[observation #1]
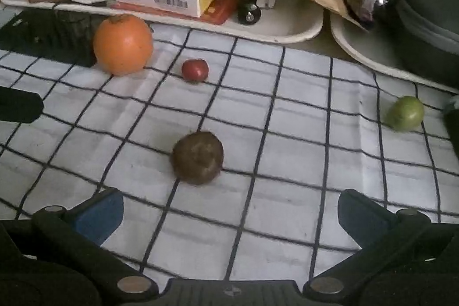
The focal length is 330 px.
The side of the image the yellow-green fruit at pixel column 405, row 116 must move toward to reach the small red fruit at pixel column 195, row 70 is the left.
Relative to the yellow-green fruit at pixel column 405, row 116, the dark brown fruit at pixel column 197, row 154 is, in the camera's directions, 6.2 inches to the left, 0.9 inches down and 1.4 inches back.
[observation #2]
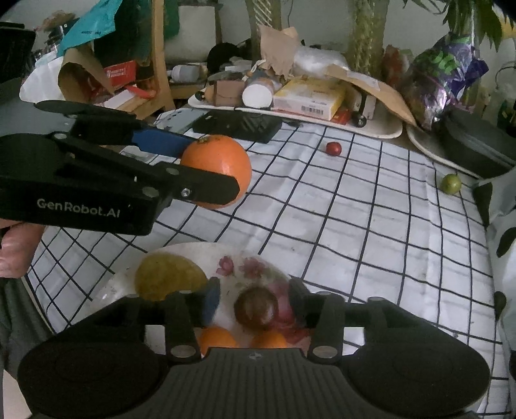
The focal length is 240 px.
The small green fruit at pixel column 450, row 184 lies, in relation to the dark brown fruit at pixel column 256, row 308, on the right side of it in the image.
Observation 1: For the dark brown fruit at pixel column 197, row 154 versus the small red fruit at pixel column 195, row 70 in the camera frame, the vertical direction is down.
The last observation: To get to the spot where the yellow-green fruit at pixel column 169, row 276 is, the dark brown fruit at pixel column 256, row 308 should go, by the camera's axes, 2.3 inches to the left, 0.9 inches up and 0.4 inches back.
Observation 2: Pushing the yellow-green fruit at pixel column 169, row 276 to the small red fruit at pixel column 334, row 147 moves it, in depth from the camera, farther
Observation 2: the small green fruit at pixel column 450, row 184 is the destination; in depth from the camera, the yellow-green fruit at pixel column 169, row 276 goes farther
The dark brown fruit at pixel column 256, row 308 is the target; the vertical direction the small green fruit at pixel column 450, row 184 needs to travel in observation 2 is down.
